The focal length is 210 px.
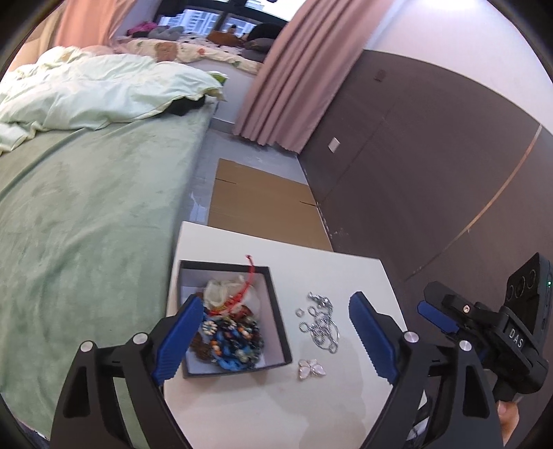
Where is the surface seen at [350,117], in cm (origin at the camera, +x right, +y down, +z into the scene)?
(49.9, -79.6, 120.4)

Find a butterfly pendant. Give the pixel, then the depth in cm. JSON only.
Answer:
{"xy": [311, 369], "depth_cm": 24.4}

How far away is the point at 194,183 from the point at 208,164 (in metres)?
0.230

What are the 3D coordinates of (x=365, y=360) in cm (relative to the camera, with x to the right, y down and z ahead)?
(14.7, 20.5, 28.5)

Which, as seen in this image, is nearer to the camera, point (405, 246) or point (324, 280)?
point (324, 280)

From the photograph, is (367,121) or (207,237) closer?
(207,237)

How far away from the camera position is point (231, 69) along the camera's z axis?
1.189 meters

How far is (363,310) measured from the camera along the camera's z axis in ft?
0.306

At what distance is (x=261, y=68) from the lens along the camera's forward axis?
116.7 cm

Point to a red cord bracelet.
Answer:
[247, 283]

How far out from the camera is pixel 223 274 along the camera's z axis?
0.776 ft

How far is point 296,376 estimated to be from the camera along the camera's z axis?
0.230 m

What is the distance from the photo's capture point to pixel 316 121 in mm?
1504

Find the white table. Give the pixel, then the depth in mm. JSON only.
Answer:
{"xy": [332, 266], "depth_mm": 397}

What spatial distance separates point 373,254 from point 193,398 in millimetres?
933

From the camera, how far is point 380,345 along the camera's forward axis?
0.073 meters

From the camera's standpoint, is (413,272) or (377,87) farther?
(377,87)

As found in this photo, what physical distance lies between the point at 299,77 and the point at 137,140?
130.7 centimetres

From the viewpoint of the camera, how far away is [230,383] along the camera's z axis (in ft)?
0.634

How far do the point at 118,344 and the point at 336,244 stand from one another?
1.144 metres
